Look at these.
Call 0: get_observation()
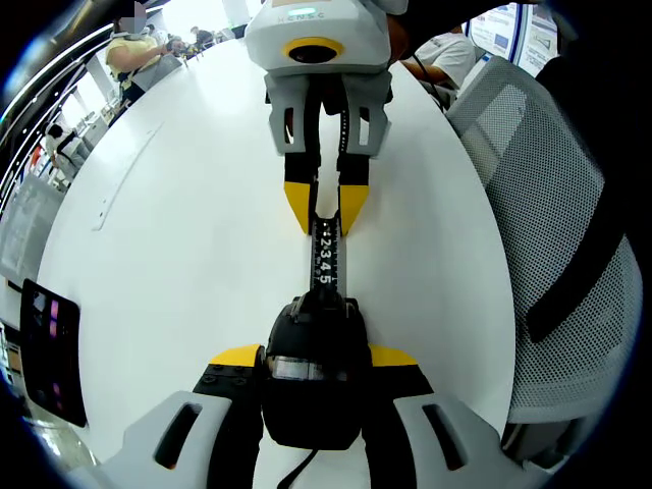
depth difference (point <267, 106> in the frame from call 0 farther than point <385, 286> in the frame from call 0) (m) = 0.129
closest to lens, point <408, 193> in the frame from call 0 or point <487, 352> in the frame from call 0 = point <487, 352> in the frame from call 0
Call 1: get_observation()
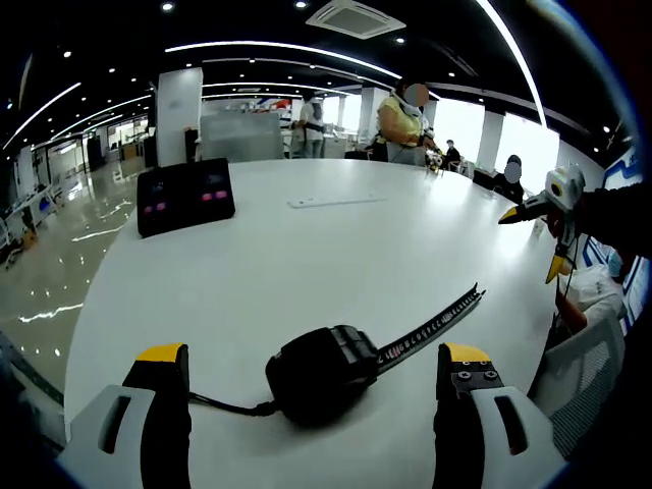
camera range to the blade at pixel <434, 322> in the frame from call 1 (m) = 0.238
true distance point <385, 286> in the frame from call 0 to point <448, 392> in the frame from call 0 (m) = 0.118
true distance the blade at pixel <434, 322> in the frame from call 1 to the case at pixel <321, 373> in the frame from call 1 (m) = 0.192
